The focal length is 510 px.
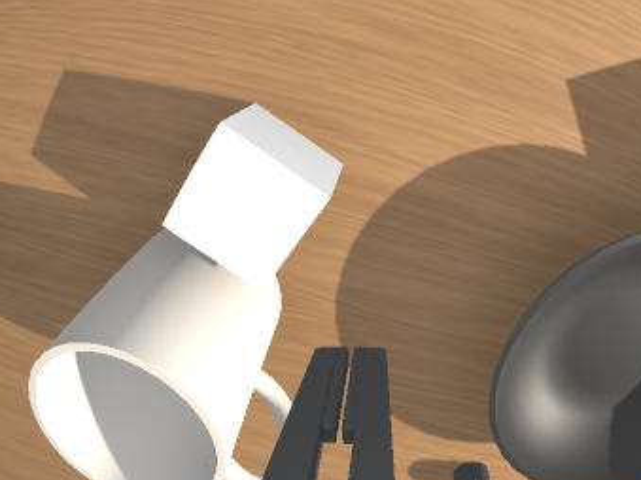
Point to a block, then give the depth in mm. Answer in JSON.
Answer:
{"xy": [252, 193], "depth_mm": 167}

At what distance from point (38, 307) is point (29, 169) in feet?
0.264

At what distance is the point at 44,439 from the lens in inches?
12.06

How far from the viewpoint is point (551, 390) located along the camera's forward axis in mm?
228

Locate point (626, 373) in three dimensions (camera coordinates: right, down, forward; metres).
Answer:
(0.157, 0.067, 0.220)

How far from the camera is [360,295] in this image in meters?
0.227

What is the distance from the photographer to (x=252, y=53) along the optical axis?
0.191 metres

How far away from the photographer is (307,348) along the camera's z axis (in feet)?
0.796

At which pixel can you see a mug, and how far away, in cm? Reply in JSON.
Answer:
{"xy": [176, 342], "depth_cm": 14.9}

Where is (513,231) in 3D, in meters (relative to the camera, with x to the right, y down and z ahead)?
(0.082, -0.004, 0.205)

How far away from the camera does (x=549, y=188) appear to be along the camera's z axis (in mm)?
195

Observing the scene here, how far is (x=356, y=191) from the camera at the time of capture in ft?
0.683

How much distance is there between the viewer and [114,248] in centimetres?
23.5

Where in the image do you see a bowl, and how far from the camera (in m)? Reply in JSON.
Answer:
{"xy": [638, 360], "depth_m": 0.217}
